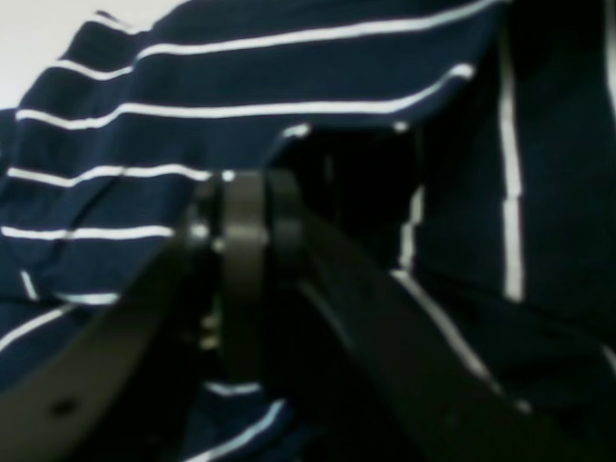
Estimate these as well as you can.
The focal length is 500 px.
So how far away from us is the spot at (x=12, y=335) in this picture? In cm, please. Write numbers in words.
twenty-two centimetres
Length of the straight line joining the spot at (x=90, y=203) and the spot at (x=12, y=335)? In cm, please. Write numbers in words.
eight centimetres
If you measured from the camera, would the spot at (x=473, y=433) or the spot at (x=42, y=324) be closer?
the spot at (x=473, y=433)
